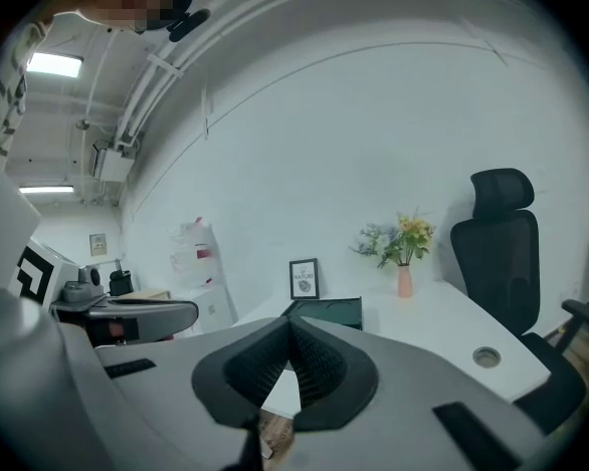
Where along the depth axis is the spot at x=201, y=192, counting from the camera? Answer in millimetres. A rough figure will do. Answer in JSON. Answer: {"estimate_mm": 1111}
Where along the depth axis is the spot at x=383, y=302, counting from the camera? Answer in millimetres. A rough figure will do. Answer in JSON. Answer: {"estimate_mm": 523}
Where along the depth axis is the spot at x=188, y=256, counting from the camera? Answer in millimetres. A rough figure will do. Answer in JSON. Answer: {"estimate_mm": 883}
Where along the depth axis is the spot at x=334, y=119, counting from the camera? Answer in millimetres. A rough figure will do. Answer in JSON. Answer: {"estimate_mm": 689}
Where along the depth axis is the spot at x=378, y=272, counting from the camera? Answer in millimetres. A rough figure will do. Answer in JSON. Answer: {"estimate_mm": 657}
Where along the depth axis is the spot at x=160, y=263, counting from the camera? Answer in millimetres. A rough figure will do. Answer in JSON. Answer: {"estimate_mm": 1561}
